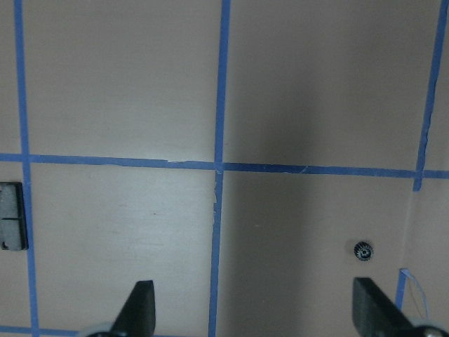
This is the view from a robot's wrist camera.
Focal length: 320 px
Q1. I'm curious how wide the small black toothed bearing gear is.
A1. ~1.0 inches

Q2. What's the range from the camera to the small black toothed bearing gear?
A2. ~15.4 inches

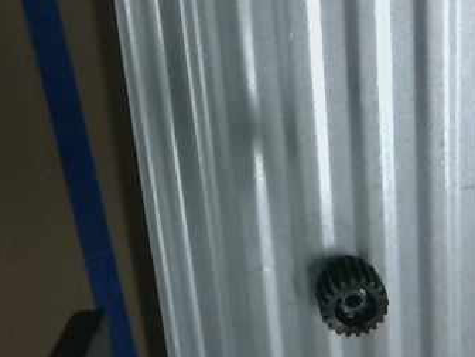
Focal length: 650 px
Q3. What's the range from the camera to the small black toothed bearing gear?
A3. ~8.1 inches

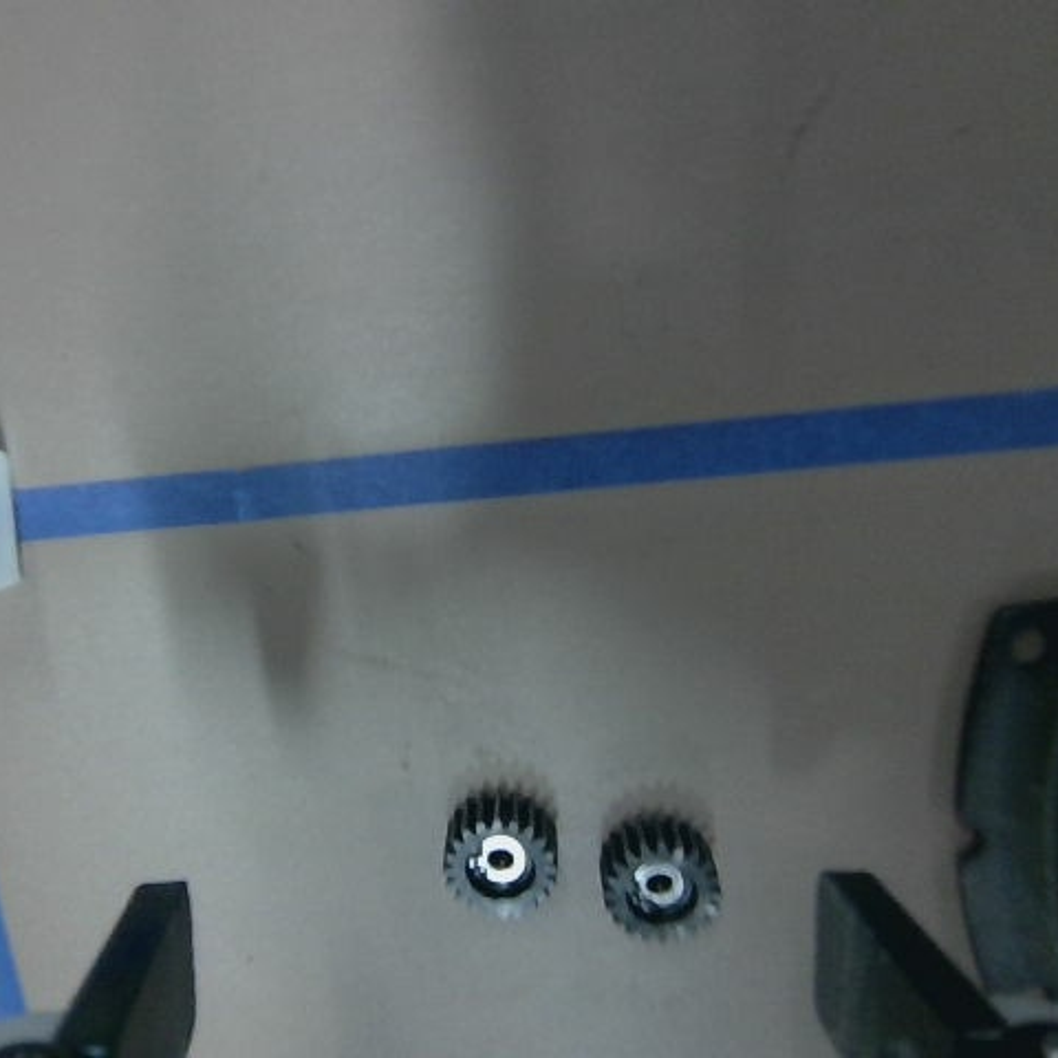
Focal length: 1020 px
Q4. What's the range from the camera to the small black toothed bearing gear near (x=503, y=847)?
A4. ~8.2 inches

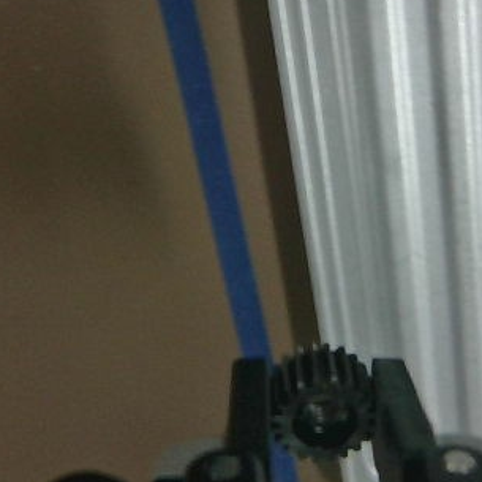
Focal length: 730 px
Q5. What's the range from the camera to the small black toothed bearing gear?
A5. ~5.7 inches

